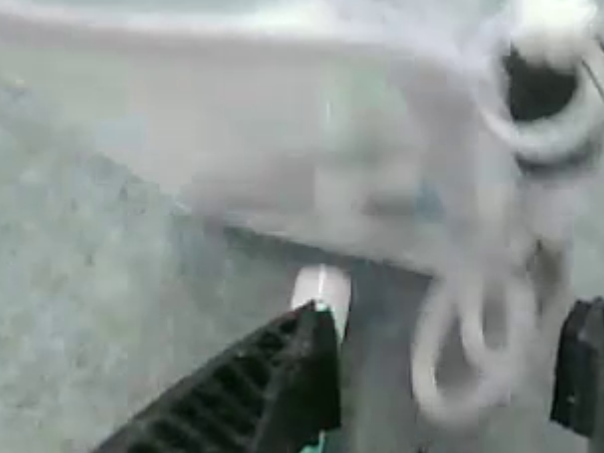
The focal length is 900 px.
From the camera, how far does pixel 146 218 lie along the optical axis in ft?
1.15

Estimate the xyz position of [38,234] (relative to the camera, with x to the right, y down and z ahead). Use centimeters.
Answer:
(-9.7, 0.3, 35.1)

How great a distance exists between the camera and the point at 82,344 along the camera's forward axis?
1.066ft

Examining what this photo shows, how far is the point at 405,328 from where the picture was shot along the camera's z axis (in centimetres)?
31.2

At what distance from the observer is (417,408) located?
0.30m

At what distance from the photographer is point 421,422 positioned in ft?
0.97

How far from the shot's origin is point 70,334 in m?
0.33

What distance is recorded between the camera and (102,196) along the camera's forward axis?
357mm

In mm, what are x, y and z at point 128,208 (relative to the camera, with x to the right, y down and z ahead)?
(-65, -7, 352)

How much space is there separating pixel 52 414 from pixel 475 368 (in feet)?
0.46

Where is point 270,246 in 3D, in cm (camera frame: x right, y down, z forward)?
(-1.2, 0.7, 33.5)

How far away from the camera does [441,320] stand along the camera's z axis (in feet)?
0.98

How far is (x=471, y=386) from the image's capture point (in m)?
0.30
